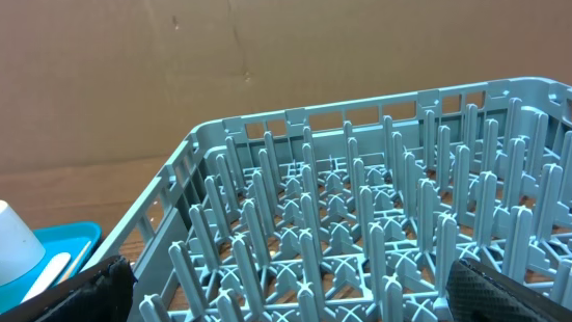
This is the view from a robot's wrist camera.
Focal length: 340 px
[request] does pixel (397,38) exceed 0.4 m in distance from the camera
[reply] yes
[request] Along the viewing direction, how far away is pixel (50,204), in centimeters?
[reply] 58.1 cm
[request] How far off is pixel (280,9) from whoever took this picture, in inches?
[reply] 21.1 in
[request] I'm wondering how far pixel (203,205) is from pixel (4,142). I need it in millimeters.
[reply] 564 mm
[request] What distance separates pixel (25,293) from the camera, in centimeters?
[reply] 37.6 cm
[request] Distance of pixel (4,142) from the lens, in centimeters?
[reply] 72.3 cm
